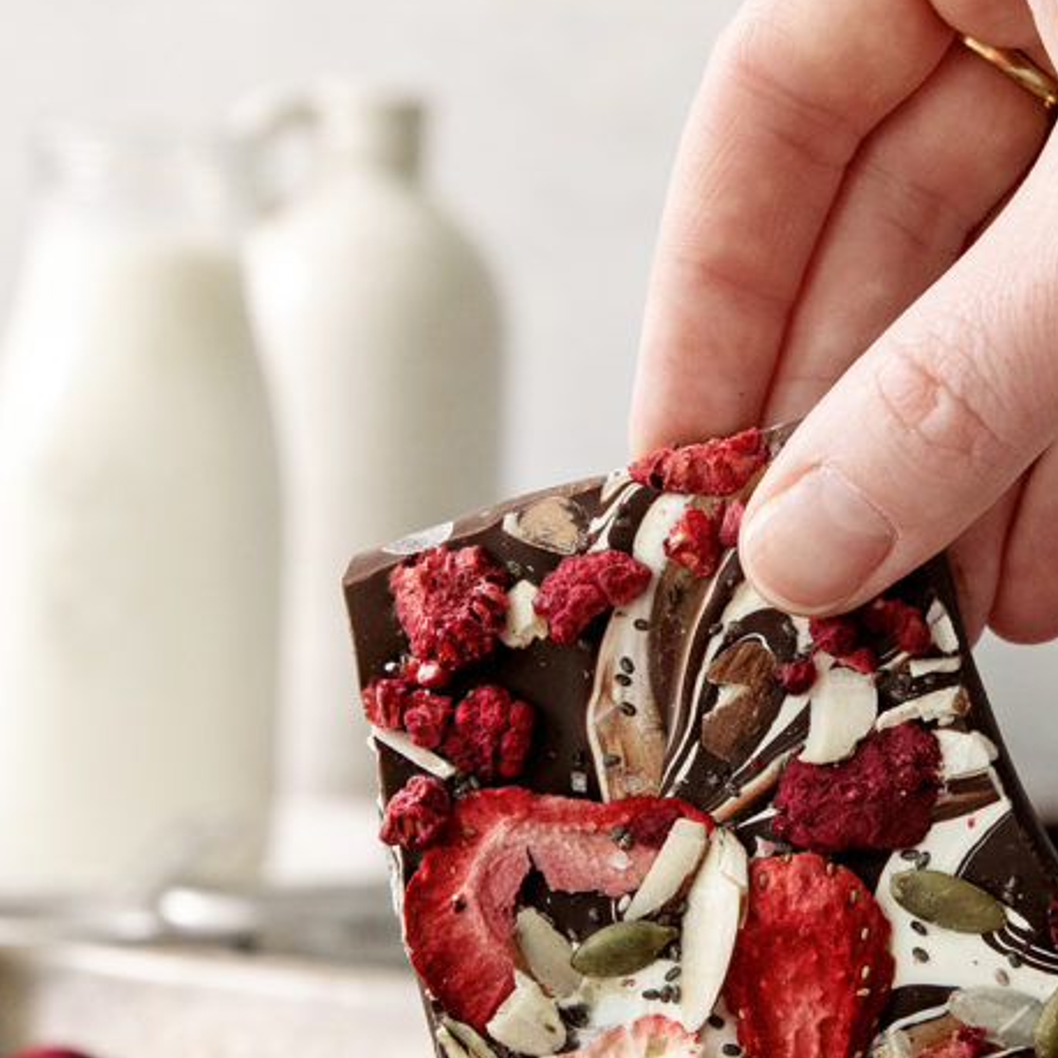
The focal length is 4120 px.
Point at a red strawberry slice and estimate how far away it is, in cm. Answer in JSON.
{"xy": [809, 1017], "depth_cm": 52.6}
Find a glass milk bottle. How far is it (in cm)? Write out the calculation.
Location: (125, 534)
Opposite edges: (112, 885), (135, 137)
Apparent span = sqrt((135 - 112)^2 + (885 - 137)^2) = 748 px
Actual span: about 16.9 cm
Distance = focal length * actual span / apparent span = 4120 * 16.9 / 748 = 93.1 cm
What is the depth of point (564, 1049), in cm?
52.7
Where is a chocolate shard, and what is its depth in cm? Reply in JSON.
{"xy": [742, 978], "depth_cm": 52.8}
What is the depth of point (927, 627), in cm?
53.8
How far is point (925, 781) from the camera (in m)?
0.532
